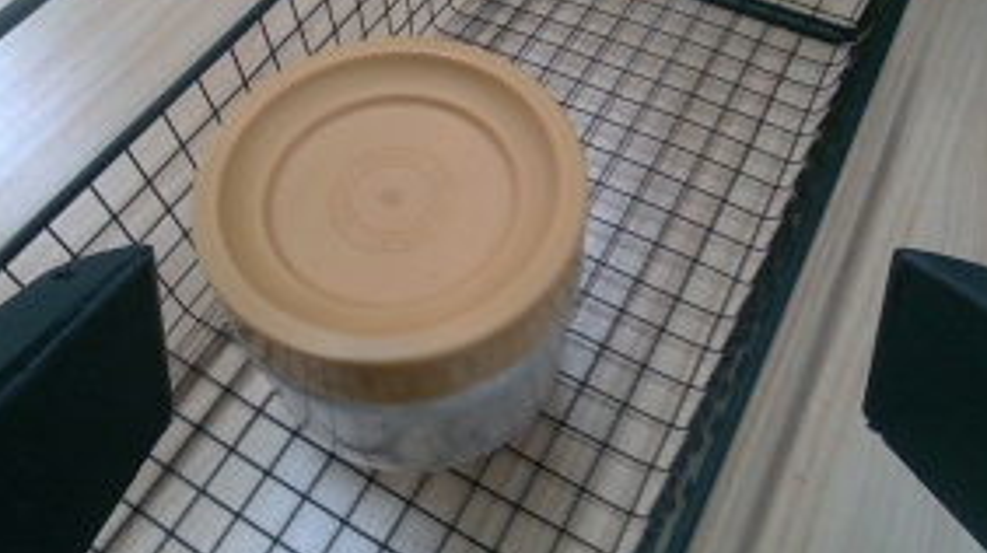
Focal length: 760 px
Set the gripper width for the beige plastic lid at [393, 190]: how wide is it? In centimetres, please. Maybe 7.5 centimetres.
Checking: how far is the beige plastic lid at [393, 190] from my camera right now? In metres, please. 0.157 metres or so.
